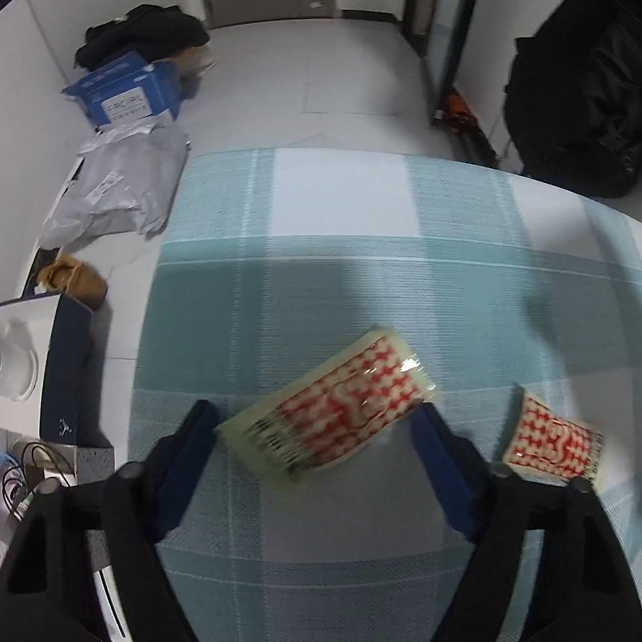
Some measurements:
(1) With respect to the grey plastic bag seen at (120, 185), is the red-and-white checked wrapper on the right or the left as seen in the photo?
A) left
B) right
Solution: B
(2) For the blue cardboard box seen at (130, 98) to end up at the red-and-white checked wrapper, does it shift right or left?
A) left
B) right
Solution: B
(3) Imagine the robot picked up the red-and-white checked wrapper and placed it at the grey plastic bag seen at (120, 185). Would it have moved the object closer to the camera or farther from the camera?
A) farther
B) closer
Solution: A
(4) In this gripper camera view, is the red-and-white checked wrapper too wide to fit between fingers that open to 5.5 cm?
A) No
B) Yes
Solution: A
